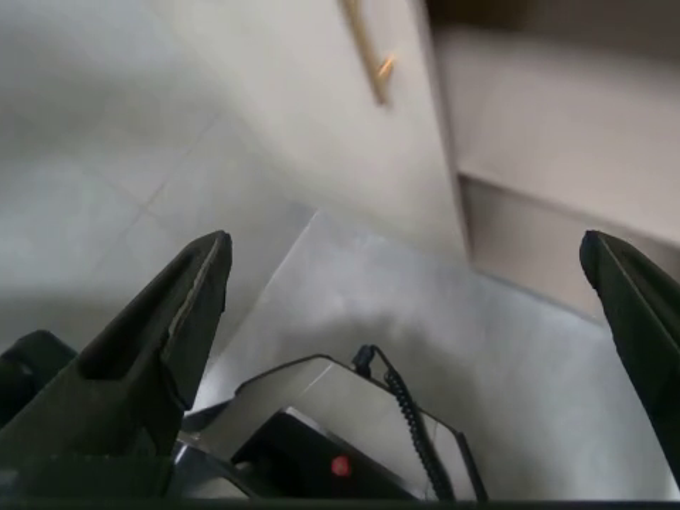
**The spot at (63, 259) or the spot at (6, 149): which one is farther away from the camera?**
The spot at (63, 259).

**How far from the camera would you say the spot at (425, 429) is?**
69.4 cm.

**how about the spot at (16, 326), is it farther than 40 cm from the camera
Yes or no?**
Yes.

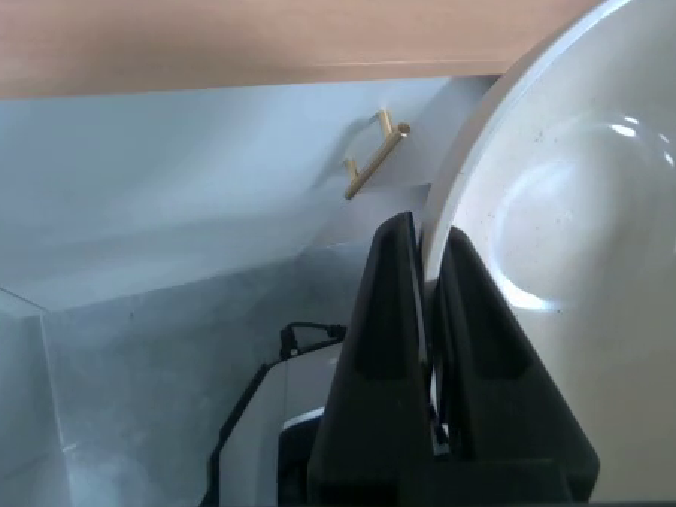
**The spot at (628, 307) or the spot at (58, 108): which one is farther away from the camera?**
The spot at (58, 108).

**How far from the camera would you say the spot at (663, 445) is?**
17.0 cm.

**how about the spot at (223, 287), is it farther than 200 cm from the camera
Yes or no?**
No.

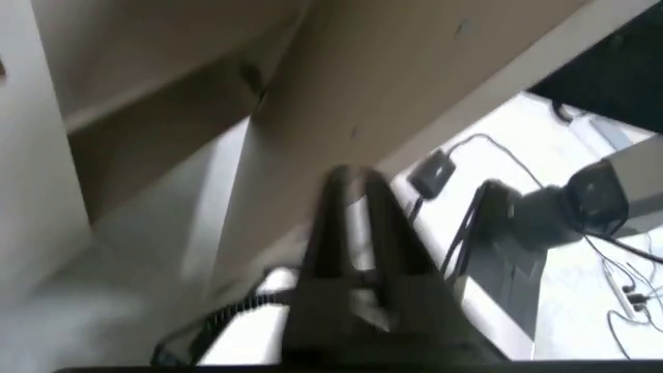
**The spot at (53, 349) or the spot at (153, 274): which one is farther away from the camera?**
The spot at (153, 274).

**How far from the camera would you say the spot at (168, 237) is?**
68.5 cm.

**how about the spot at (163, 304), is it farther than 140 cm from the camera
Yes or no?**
No.

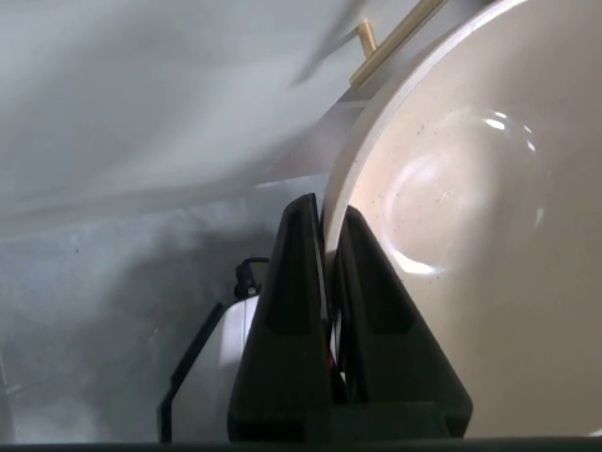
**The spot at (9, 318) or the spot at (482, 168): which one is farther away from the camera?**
The spot at (9, 318).

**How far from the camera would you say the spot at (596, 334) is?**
18.1 cm.

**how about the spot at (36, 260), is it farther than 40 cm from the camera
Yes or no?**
Yes.

